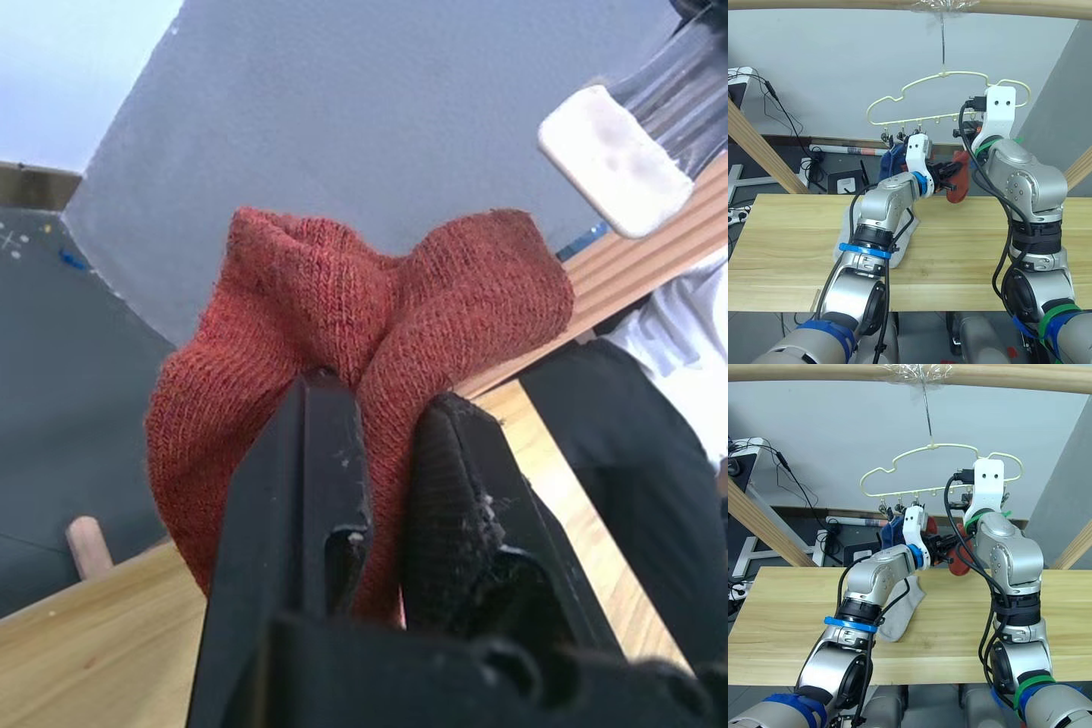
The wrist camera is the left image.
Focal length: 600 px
what depth is the rust red sock @ (340,366) at
In inches, please.
Answer:
3.8 inches or so.
Camera distance of the spot at (473,452)? In inches, please.
Answer:
It's 3.0 inches away.
Which is the closer of the two, the spot at (200,535) or the spot at (410,53)?
Answer:
That's the spot at (200,535).
what is distance between the spot at (410,53) and the rust red sock @ (340,366)
In inches, please.
Answer:
Somewhere around 28.7 inches.
Camera distance of the spot at (154,606)? In inches, please.
Answer:
I'd estimate 8.5 inches.
I'd like to know which is nearer the camera: the spot at (507,401) or the spot at (430,176).
Answer:
The spot at (507,401) is closer to the camera.
